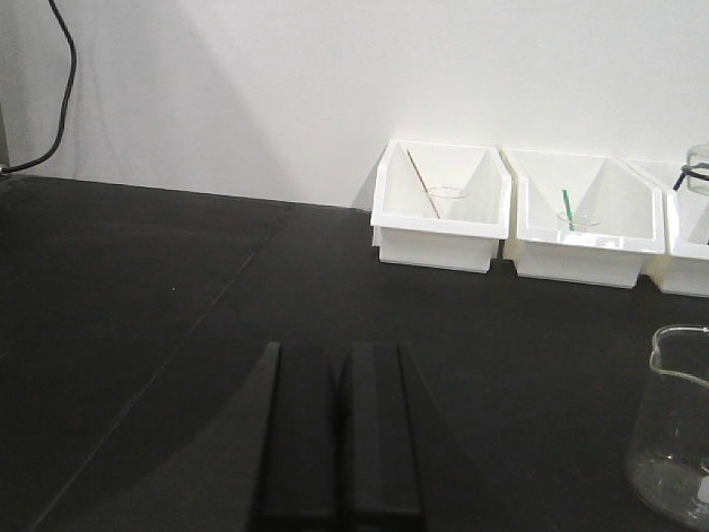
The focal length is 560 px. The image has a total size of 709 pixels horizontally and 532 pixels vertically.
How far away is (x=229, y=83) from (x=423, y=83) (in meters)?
0.281

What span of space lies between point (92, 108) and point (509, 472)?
2.531ft

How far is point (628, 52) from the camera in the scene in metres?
0.744

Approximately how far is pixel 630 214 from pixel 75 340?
611 mm

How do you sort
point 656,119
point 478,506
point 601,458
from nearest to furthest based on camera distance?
point 478,506 < point 601,458 < point 656,119

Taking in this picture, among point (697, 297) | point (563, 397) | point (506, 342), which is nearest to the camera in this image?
point (563, 397)

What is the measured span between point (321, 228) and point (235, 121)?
22.0 cm

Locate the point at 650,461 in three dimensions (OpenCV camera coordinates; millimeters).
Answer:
(180, 118, 350)

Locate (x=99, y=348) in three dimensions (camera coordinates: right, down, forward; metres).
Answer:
(-0.211, 0.068, 0.465)

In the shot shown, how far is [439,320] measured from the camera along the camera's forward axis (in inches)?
21.61

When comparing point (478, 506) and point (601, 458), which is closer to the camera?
point (478, 506)

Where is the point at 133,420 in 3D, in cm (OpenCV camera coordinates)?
(-15.2, 10.6, 38.7)

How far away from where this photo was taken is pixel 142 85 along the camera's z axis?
812 millimetres

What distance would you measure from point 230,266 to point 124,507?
1.895 feet

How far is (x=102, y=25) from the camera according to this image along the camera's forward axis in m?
0.784

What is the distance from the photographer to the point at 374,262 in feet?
2.195

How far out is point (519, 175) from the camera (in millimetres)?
642

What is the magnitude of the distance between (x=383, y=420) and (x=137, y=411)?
35.4 cm

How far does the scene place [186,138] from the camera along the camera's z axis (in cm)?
83.6

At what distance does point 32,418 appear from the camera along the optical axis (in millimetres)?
383

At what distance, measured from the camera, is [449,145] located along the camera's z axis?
0.811 m

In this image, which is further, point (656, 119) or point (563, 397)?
point (656, 119)

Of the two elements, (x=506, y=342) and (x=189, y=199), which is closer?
(x=506, y=342)
